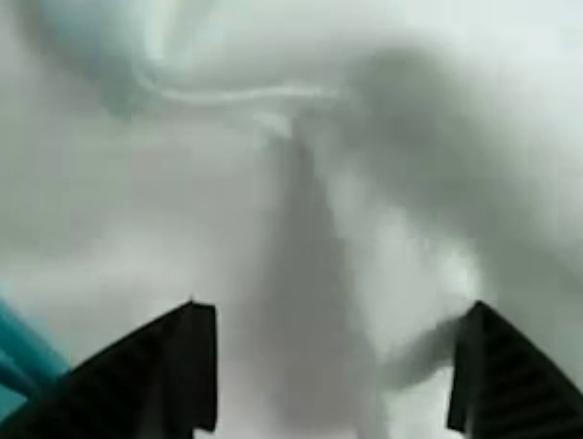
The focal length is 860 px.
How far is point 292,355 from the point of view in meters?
0.161

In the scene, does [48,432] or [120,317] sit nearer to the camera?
[48,432]

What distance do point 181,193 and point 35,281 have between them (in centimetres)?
2.9

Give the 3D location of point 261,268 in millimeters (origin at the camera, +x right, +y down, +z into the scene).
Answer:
(-5, 8, 145)

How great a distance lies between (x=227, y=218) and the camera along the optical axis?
137 mm

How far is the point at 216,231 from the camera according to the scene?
0.138m

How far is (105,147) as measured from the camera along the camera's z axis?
0.123 metres

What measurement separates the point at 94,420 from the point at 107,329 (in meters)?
0.046

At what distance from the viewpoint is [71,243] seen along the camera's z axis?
134 millimetres

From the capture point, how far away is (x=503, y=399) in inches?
4.18

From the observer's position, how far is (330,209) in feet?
0.450

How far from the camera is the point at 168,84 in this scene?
0.117 meters

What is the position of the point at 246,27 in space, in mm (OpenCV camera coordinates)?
(-6, -25, 113)

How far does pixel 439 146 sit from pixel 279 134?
2.5 centimetres

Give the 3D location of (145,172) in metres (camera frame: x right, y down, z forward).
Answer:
(-0.022, -0.007, 0.128)

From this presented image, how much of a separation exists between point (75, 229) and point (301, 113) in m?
0.039

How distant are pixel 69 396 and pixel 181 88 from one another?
4.3 centimetres

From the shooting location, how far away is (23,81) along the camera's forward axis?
11.4 centimetres

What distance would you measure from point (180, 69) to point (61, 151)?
0.073 ft

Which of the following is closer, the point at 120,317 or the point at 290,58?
the point at 290,58
